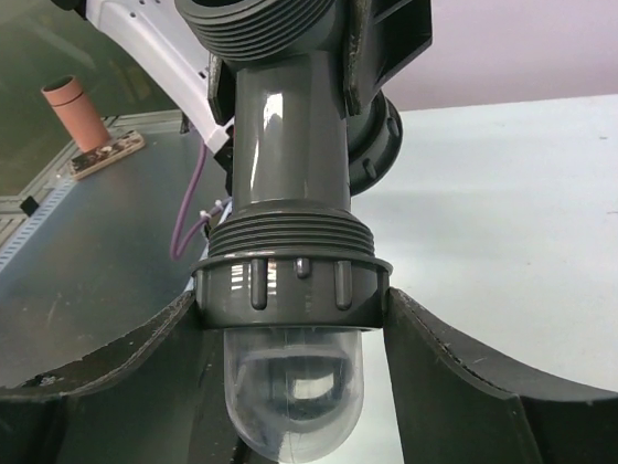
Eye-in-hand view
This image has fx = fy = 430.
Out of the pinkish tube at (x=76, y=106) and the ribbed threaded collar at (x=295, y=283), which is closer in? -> ribbed threaded collar
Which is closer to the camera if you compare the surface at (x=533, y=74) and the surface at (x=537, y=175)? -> surface at (x=537, y=175)
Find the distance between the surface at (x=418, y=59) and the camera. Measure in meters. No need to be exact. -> 0.69
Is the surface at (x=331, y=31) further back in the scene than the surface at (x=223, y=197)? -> no
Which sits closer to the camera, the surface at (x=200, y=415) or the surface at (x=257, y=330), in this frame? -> surface at (x=257, y=330)
